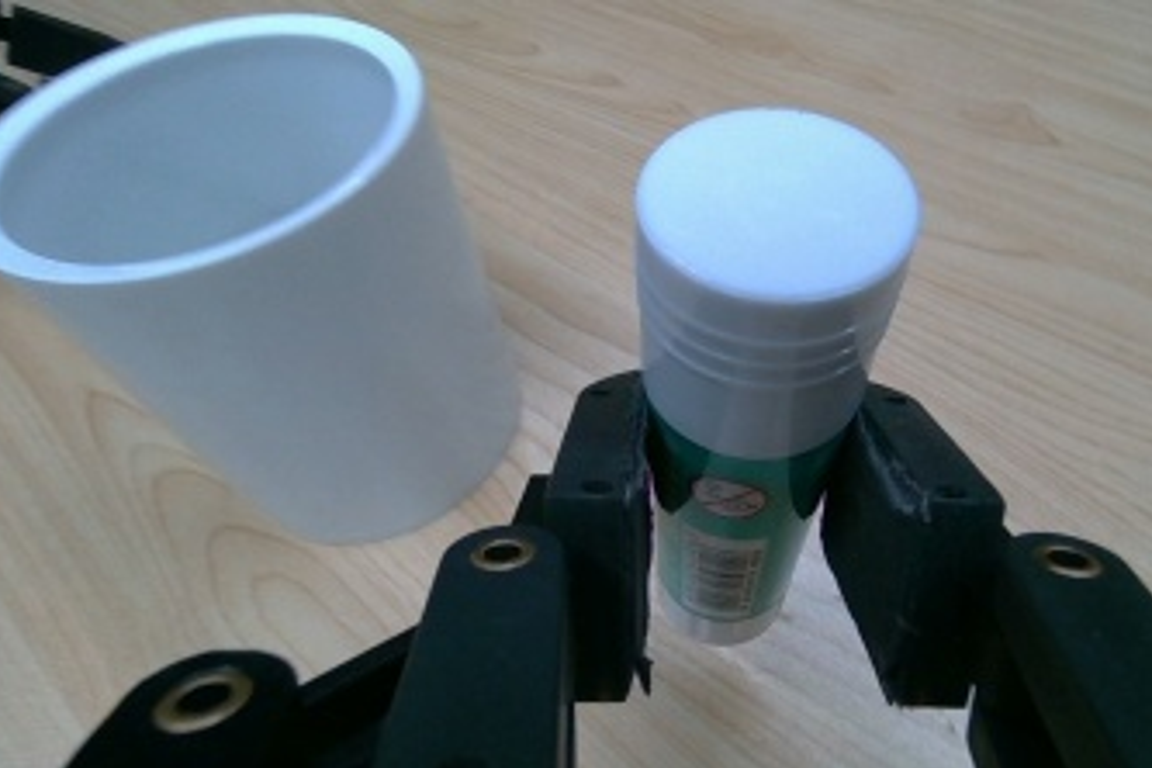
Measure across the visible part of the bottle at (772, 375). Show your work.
Real size ≈ 2.3 cm
Endpoints: (645, 375), (866, 375)
Size in pixels = 866 − 645 = 221 px
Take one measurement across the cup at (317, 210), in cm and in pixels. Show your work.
Real size ≈ 8.2 cm
Endpoints: (146, 403), (425, 91)
Size in pixels = √((425 − 146)² + (403 − 91)²) = 419 px
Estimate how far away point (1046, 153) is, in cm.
27.5
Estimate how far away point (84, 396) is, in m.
0.232
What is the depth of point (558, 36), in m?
0.346
